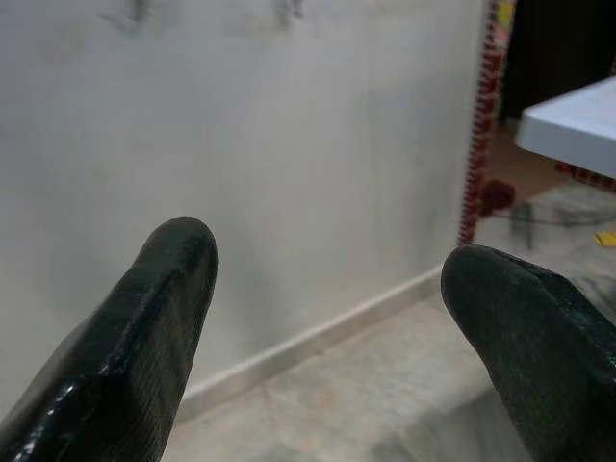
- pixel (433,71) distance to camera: 87 cm
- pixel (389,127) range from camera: 87 cm
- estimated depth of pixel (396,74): 83 cm
